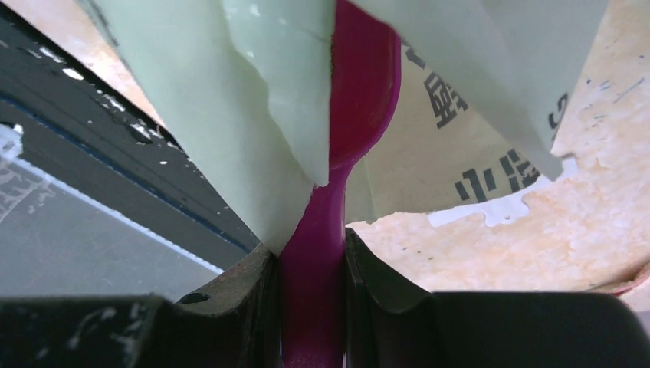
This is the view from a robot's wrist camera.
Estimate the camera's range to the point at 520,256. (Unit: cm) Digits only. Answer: 43.9
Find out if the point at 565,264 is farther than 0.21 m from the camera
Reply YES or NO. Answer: YES
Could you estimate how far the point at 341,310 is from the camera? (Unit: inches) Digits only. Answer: 4.4
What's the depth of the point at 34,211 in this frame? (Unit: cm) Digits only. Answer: 34.1
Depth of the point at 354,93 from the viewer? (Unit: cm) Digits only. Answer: 9.9
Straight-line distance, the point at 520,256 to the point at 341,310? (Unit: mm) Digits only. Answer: 418
